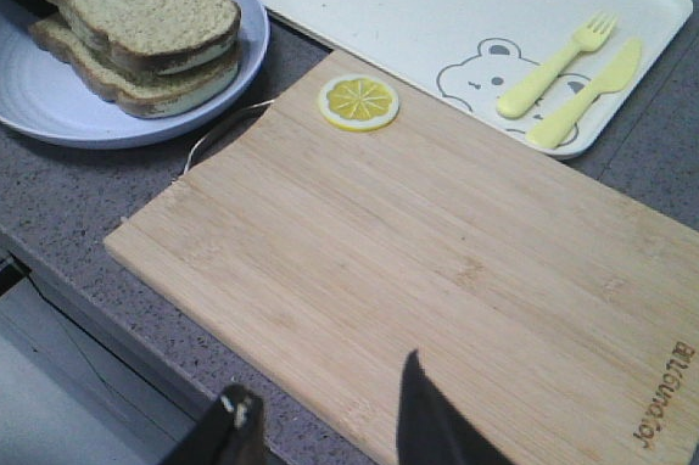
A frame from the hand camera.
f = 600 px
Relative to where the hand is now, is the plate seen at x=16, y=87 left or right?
Left.
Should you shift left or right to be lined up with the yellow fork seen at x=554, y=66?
Right.
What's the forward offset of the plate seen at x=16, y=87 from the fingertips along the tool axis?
14.5 in.
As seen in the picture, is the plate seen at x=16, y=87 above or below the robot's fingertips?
Above.
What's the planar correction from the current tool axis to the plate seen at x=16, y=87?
Left: 9.0 in, then up: 1.3 in.
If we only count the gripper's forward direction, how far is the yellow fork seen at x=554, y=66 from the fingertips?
15.7 in.
